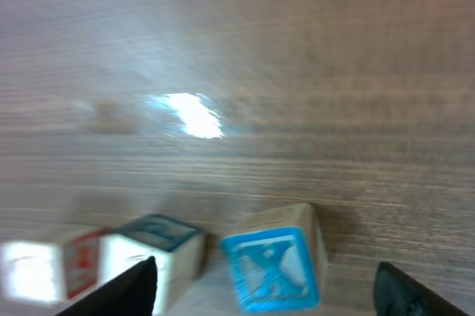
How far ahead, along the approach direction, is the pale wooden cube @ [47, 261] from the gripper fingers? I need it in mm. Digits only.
35

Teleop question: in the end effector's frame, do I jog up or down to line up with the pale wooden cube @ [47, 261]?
down

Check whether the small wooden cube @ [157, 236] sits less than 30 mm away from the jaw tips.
Nope.

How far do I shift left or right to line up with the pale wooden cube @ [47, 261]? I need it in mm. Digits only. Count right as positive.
-100

